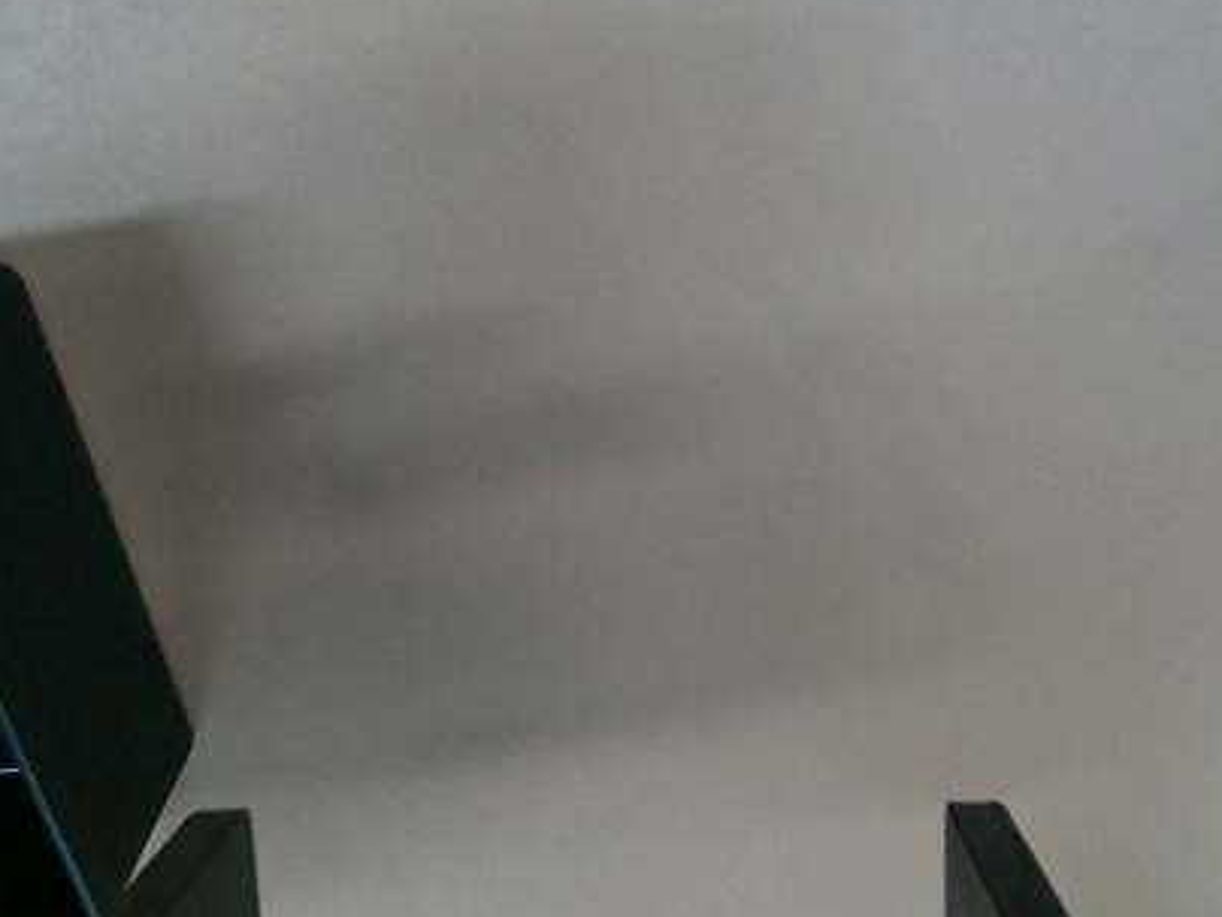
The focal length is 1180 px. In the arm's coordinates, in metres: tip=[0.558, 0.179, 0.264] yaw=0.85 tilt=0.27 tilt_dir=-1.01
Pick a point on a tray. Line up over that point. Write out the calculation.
Tray: pixel (37, 546)
Where the gripper would land: (698, 288)
Gap right in the image ~ -0.222 m
Gap up in the image ~ -0.074 m
Image right, in the arm's axes = (cos(yaw), sin(yaw)) = (cos(0.85), sin(0.85)) = (0.660, 0.751)
Image up, in the arm's axes = (-sin(yaw), cos(yaw)) = (-0.751, 0.660)
Move = gap right * image right + gap up * image up = -0.222 * (0.660, 0.751) + (-0.074) * (-0.751, 0.660) = (-0.091, -0.216) m
Target = tip + move = (0.558, 0.179) + (-0.091, -0.216) = (0.467, -0.037) m
Distance to move = sqrt((-0.091)**2 + (-0.216)**2) = 0.234 m
Lined up before the move (within 0.02 m)? 0.234 >= 0.02, so no
